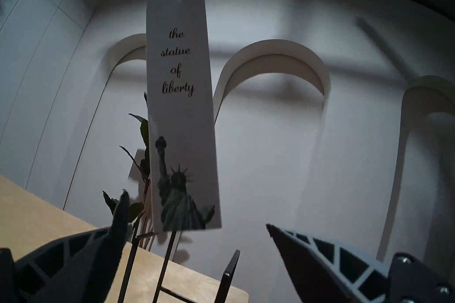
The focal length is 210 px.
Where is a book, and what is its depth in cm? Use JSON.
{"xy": [182, 100], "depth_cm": 13.1}
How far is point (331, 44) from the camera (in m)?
1.423
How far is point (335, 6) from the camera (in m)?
1.465
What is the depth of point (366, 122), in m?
1.268
